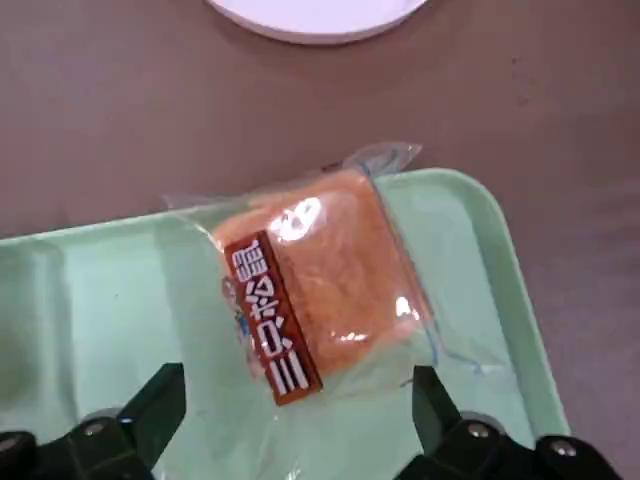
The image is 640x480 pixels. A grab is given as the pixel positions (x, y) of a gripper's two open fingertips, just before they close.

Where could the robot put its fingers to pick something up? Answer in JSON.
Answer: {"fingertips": [[264, 404], [429, 306]]}

